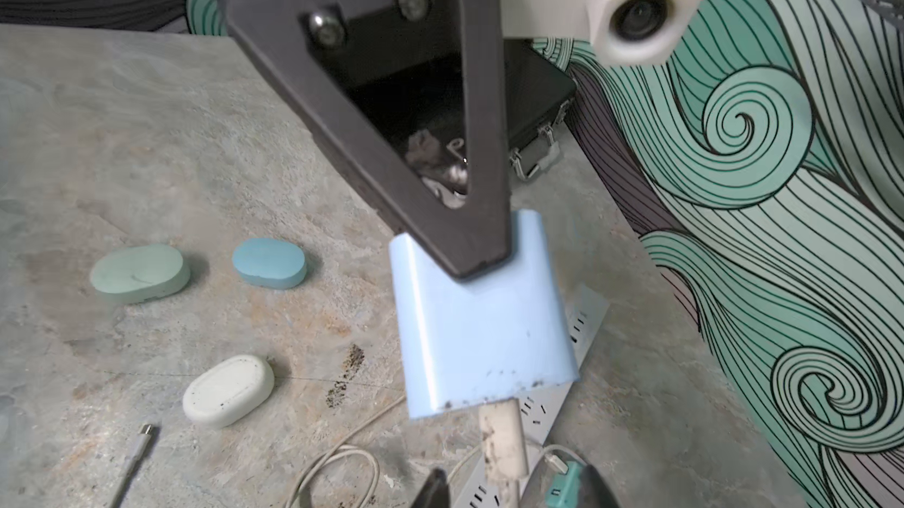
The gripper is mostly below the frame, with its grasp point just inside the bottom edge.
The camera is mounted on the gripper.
Q1. Would the hand remain short of the pale blue rounded block at (x=268, y=262) following a 0.5 m forward move along its axis? (Y/N)
A1. N

Q2. From the fingertips, how would one move along the gripper's axes to arrive at the light blue charger adapter at (x=482, y=330)?
A2. left: 0.006 m, then up: 0.038 m, then forward: 0.011 m

Q3. Is the pale blue rounded block at (x=268, y=262) positioned to the left or right of the gripper in this frame?
A3. left

